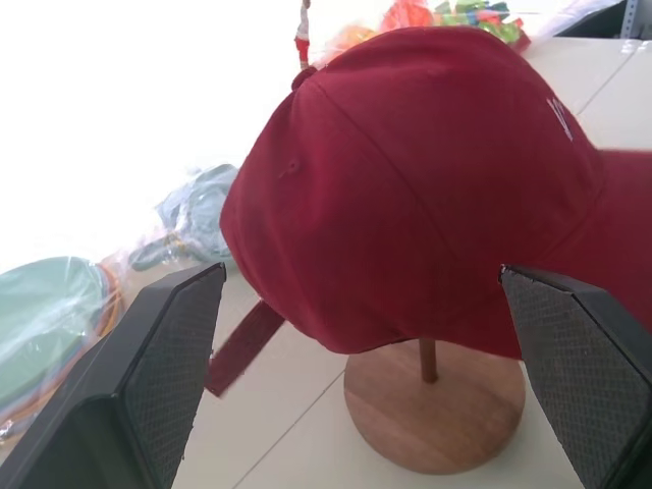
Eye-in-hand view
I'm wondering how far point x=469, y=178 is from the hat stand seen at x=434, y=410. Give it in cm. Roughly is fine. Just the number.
23
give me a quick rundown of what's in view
A dark red baseball cap sits on a wooden stand with a round base, between two dark gripper fingers. To the left are plastic-wrapped items, including something round and pale green and a bluish bundle. More colorful items in clear plastic are in the background behind the cap.
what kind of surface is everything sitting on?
A pale, off-white surface with thin seam lines, like large tiles or panels.
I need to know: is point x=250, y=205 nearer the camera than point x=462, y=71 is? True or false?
False.
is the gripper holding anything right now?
No, the jaws are open and don't appear to be gripping anything.
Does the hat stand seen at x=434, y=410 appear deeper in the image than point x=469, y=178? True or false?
True.
